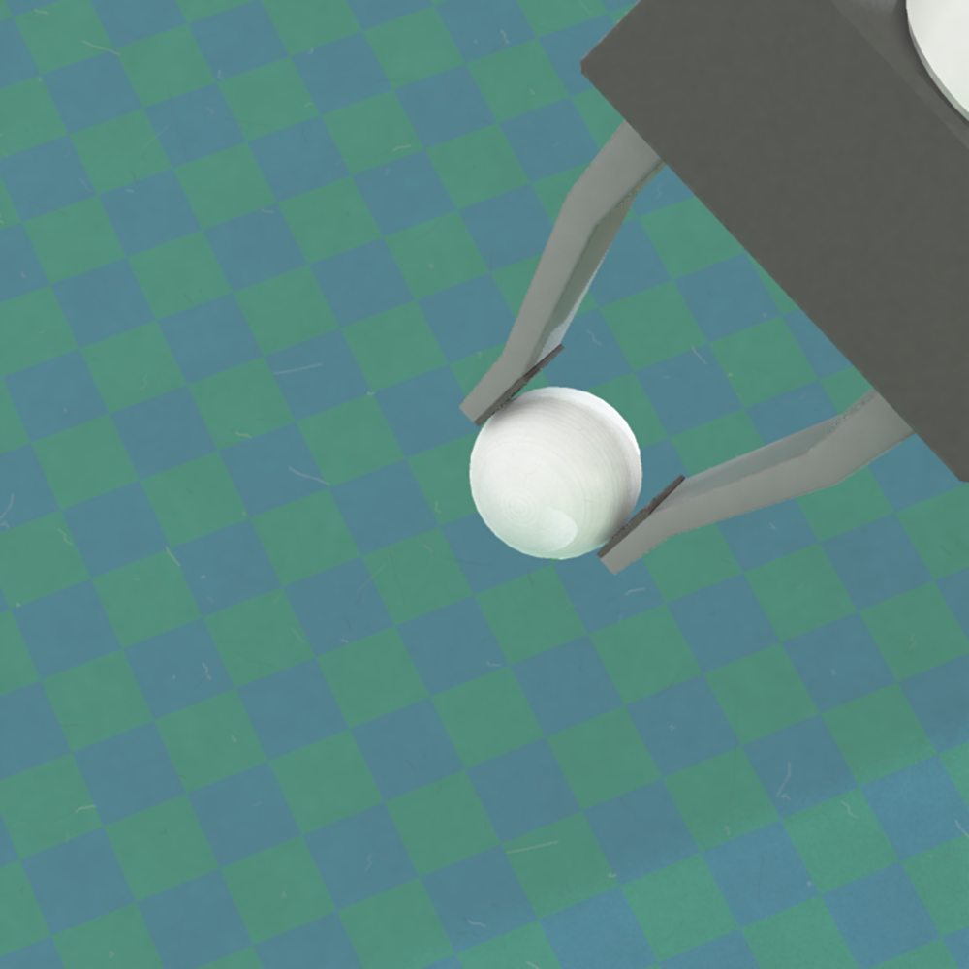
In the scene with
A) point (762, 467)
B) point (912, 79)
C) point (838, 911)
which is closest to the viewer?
point (912, 79)

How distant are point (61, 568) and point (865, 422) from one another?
4.026 ft

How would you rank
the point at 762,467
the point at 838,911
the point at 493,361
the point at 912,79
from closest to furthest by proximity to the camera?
the point at 912,79
the point at 762,467
the point at 838,911
the point at 493,361

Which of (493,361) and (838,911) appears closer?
(838,911)

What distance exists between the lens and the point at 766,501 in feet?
2.774

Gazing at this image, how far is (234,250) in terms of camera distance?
211.0 cm

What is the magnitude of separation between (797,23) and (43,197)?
4.583 feet

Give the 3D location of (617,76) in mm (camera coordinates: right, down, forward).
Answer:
(30, -92, 798)

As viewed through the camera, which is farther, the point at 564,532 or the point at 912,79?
the point at 564,532

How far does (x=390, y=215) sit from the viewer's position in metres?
2.123

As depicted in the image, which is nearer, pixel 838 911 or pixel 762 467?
pixel 762 467

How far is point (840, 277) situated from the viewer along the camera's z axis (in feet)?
2.602

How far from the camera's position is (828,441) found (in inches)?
32.68

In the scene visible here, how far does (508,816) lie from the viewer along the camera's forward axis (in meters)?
1.932

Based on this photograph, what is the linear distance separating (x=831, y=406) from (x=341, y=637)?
0.320m

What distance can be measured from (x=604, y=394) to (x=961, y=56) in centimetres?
130.3

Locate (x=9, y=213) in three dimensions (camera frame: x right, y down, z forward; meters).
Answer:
(-0.284, -0.162, 2.121)

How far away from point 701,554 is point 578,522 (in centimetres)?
115.0

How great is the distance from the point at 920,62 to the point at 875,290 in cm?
5.3

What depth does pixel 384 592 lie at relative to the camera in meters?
1.998

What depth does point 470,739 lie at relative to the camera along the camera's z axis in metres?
1.954

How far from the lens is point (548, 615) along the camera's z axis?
199.2cm

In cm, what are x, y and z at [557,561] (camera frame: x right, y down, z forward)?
(4.1, 4.4, 200.9)
